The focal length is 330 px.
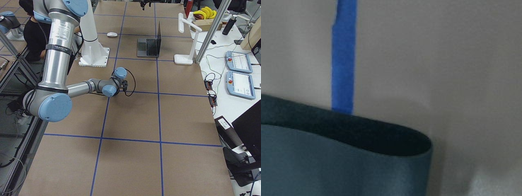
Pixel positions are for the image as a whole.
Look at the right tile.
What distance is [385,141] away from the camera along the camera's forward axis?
15.0 cm

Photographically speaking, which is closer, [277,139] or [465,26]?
[465,26]

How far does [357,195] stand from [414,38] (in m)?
0.07

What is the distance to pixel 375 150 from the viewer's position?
15.1 cm

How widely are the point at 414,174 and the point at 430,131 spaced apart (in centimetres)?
2.1

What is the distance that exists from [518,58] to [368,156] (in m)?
0.07

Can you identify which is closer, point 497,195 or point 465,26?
point 465,26

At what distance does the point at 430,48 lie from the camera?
13.4 centimetres

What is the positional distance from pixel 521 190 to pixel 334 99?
94 millimetres

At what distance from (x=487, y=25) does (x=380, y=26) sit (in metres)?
0.04

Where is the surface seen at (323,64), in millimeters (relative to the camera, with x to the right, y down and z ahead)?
(-30, -15, 142)

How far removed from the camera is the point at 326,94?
0.15 m

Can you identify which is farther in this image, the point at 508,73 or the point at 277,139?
the point at 277,139

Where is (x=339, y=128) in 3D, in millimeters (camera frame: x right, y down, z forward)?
(-24, 14, 151)

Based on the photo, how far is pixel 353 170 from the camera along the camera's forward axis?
145mm

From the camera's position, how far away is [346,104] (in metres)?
0.15

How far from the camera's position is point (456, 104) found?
0.14m

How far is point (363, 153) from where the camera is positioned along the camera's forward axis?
13.9cm

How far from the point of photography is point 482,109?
140 millimetres

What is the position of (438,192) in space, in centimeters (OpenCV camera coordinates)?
(2.2, 4.5, 15.8)
